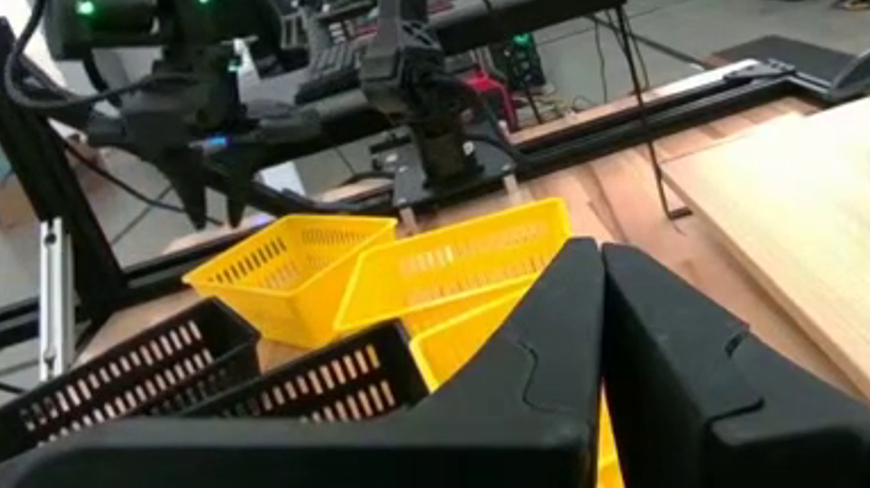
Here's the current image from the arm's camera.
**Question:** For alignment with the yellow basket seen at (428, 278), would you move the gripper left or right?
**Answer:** Left.

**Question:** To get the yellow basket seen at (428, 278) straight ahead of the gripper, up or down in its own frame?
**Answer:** Down.

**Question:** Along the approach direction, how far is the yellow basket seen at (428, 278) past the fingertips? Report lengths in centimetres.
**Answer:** About 35.4cm.

